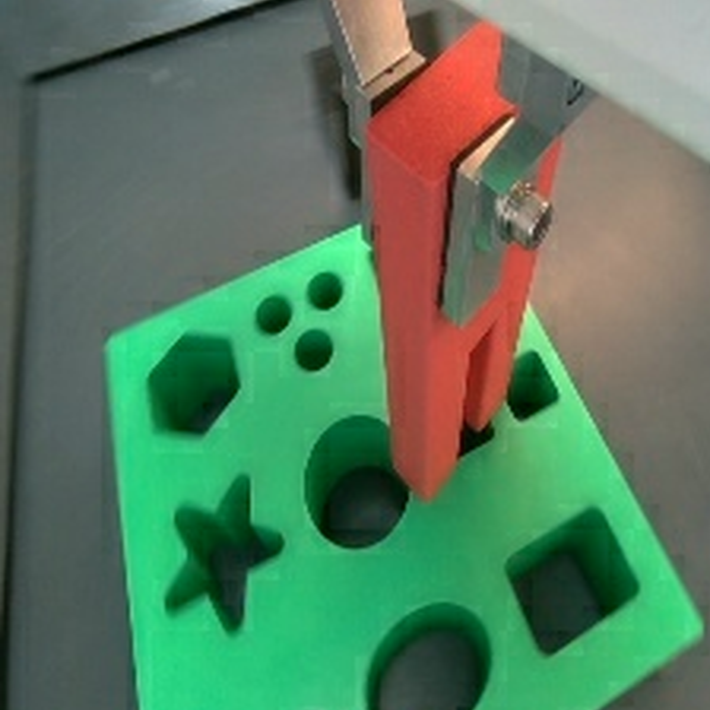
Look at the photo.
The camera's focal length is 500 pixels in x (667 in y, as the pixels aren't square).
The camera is 0.280 m above the tabletop.
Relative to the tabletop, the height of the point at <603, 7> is 0.242 m.
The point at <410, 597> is 0.049 m above the tabletop.
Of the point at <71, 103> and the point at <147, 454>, the point at <147, 454> is higher.
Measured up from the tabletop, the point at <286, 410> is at 0.049 m.
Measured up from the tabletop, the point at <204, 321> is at 0.049 m.
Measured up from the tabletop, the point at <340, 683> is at 0.049 m.
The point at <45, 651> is 0.000 m above the tabletop.
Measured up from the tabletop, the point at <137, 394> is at 0.048 m.
